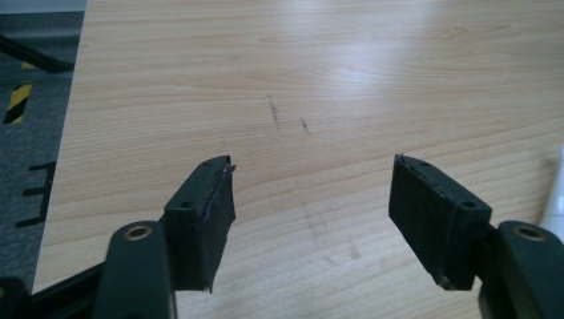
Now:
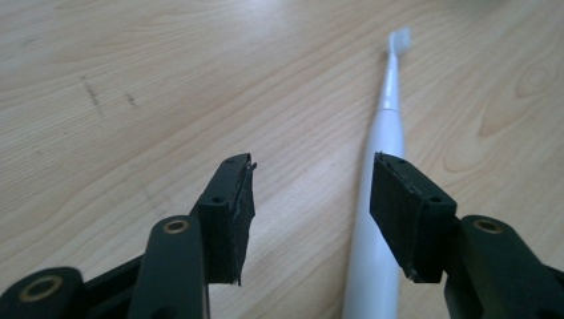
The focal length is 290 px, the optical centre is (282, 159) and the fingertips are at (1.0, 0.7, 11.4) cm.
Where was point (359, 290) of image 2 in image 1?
out of view
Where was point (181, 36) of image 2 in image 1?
[353, 88]
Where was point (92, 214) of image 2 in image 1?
[255, 211]
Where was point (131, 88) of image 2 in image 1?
[306, 116]
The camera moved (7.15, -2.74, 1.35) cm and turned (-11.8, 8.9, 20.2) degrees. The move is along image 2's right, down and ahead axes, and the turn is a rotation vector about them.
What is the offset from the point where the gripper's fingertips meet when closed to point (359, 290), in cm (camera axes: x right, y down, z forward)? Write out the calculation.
In image 1: out of view, so can't triangulate
Depth ≈ 14.2 cm
Right of the camera = (x - centre x) · depth / focal length = (359 - 282) · 14.2 / 290 = 3.8 cm
Down from the camera = (y - centre y) · depth / focal length = (290 - 159) · 14.2 / 290 = 6.4 cm
From the fingertips = (right, down, depth) - fingertips = (3.8, 6.4, 14.2) - (1.0, 0.7, 11.4) = (2.8, 5.7, 2.8) cm
Would the fingertips close on that exact spot? no
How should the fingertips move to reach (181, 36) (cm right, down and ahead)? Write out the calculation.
In image 1: (353, 88)
Lens distortion: small
Corrected for the turn = (353, 88) rotated by (11.8, -8.9, -20.2) degrees = (270, 9)
Shift in x = 270 - 181 = 89 px
Pixels from centre = 270 - 282 = -12 px
Depth = (focal length · move right - pixels from centre · move ahead) / shift = (290 · 7.15 - (-12) · 1.35) / 89 = (2073.5 - (-16.2)) / 89 = 2089.7 / 89 = 23.5 cm
Right of the camera = (x - centre x) · depth / focal length = (181 - 282) · 23.5 / 290 = -8.2 cm
Down from the camera = (y - centre y) · depth / focal length = (36 - 159) · 23.5 / 290 = -10.0 cm
From the fingertips = (right, down, depth) - fingertips = (-8.2, -10.0, 23.5) - (1.0, 0.7, 11.4) = (-9.2, -10.7, 12.1) cm
Would the fingertips close on that exact spot? no
